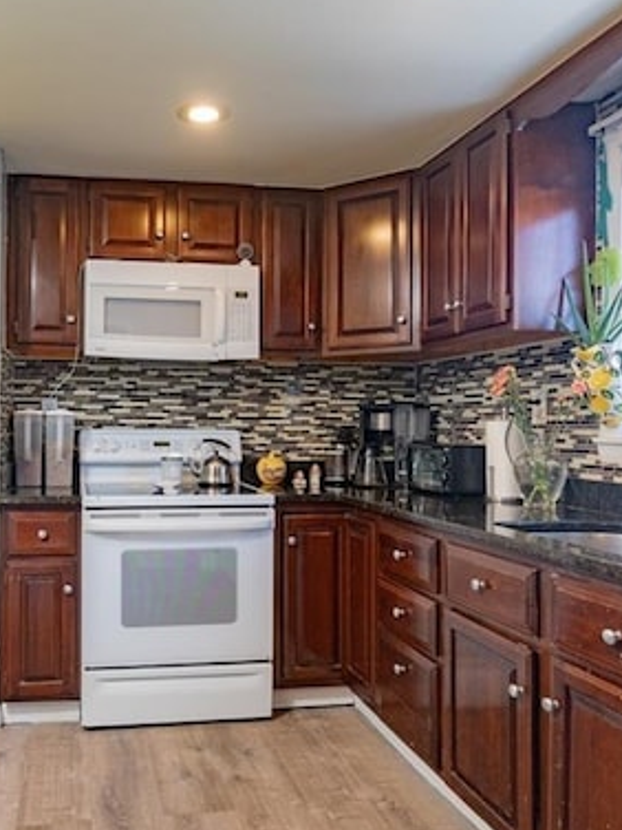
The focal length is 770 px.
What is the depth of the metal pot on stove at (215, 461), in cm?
347.7
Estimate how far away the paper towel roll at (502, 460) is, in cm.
278.7
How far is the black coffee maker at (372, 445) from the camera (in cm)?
356.4
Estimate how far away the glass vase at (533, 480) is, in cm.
249.0
